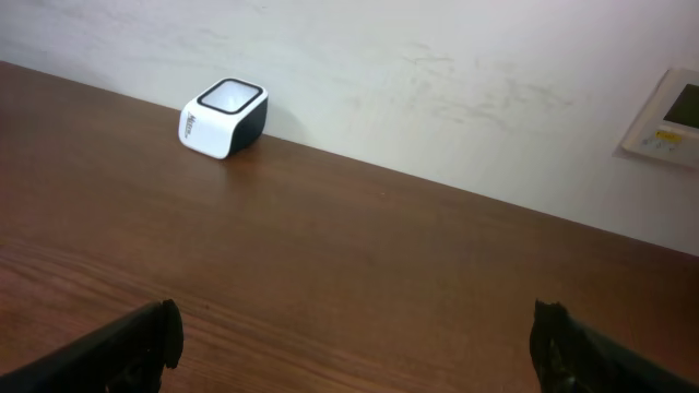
Prompt: width of the scanner? Roughly is fine.
Response: Approximately 0.13m.

Prompt: Distance of the scanner from the lens? Roughly is fine.
Response: Approximately 0.50m.

Prompt: Report the point-to-point distance between the scanner at (224,118) and the wall panel at (666,120). Roughly is fine.
Response: Approximately 0.64m.

